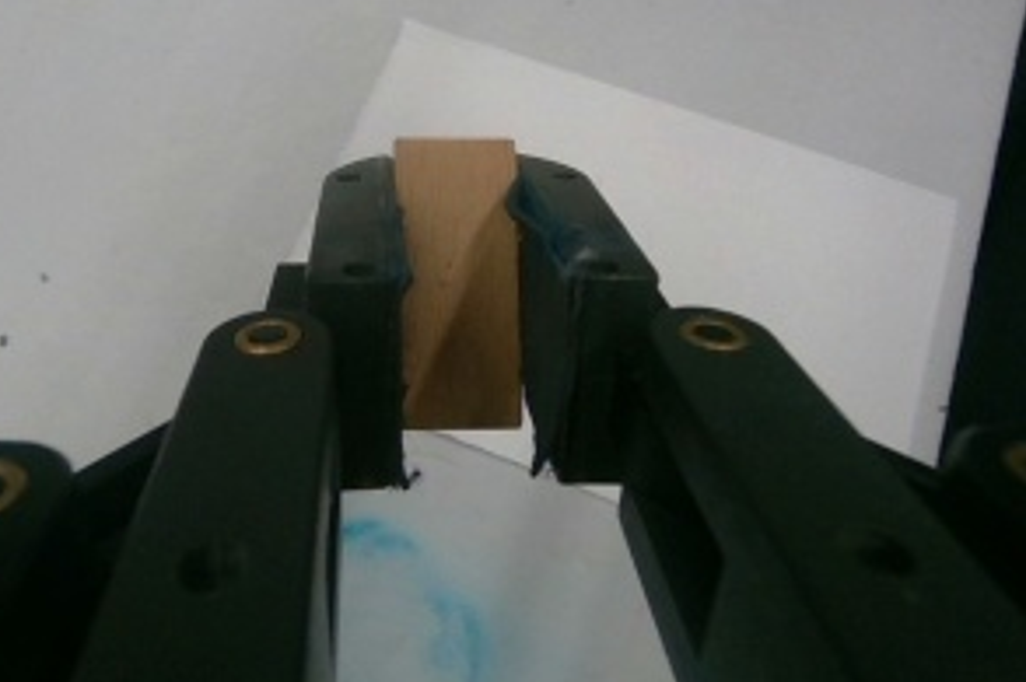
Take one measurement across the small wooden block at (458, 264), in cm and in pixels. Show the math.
True span ≈ 4.0 cm
Edges: (454, 140), (464, 430)
Span in the image = √((464 − 454)² + (430 − 140)²) = 290 px
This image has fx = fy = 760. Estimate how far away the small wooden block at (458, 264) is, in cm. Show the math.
Distance from the camera = focal length × true span ÷ span in the image = 760 × 4.0 ÷ 290 = 10.5 cm
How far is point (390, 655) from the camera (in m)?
0.163
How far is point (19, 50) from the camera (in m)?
0.210
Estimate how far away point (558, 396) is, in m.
0.088
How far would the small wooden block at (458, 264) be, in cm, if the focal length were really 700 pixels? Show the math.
Distance from the camera = focal length × true span ÷ span in the image = 700 × 4.0 ÷ 290 = 9.7 cm
